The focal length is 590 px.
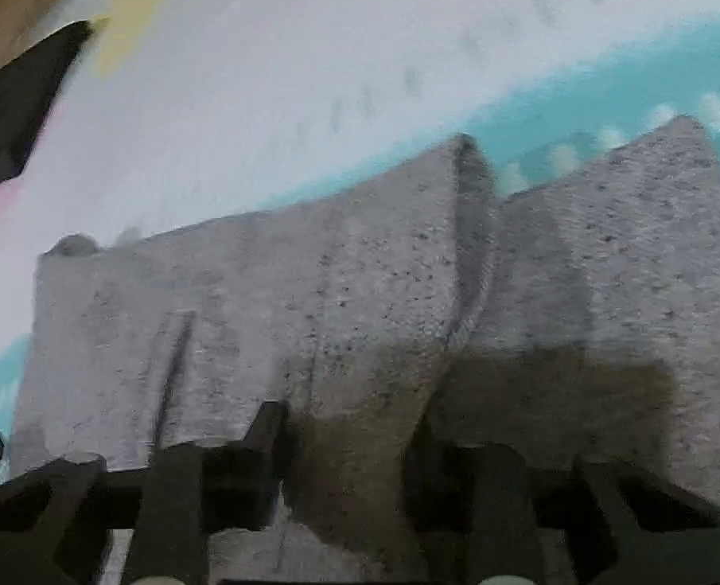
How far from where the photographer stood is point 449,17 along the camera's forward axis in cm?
24.4

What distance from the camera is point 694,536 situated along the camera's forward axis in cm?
6.3

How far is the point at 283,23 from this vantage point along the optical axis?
13.11 inches

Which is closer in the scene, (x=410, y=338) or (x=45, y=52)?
(x=410, y=338)

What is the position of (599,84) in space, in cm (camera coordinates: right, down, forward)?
(8.2, -7.1, 18.2)

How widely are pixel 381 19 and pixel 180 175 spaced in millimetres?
144

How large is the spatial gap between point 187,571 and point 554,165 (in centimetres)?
16.3

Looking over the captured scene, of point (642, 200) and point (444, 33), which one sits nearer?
point (642, 200)

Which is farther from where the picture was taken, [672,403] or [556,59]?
[556,59]

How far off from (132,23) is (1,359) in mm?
362

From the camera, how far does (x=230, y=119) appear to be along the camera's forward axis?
0.320 meters

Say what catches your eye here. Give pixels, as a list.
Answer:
- pants (369, 317)

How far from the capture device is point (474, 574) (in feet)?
0.203

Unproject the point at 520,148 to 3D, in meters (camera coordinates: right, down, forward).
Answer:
(0.055, -0.049, 0.192)

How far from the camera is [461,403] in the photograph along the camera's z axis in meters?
0.141

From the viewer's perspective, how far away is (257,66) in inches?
12.97

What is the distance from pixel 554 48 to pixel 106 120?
1.257 ft

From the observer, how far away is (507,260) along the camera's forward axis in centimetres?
14.9
